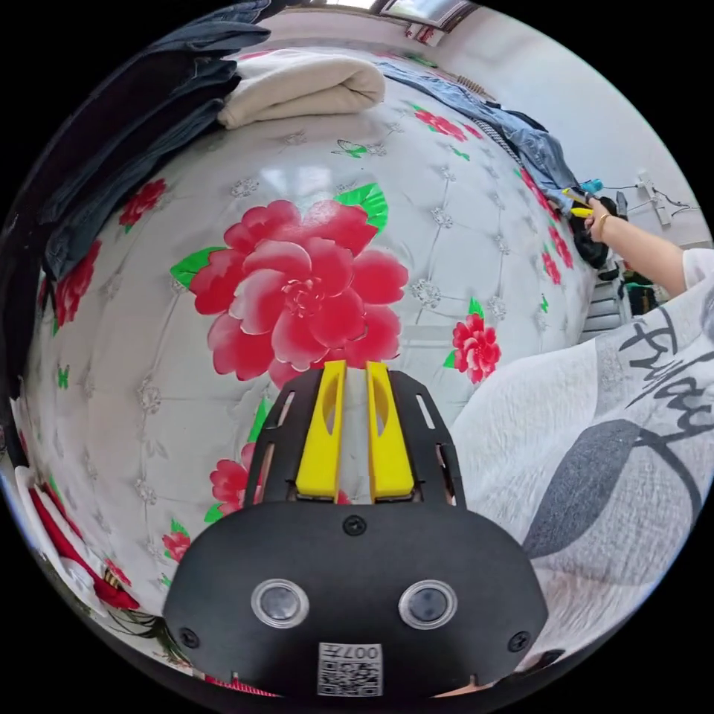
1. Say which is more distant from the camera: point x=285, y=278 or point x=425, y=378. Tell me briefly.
Point x=425, y=378 is farther.
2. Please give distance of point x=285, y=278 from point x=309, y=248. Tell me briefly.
That's roughly 4.5 cm.
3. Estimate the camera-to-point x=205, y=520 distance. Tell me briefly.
It's roughly 16.9 cm from the lens.
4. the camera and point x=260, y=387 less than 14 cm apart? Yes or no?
No.
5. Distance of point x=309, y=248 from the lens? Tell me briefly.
I'd say 20.8 cm.
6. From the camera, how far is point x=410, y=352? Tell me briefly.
The camera is 23.2 cm from point x=410, y=352.
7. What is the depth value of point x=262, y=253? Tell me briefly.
Maybe 19.6 cm.
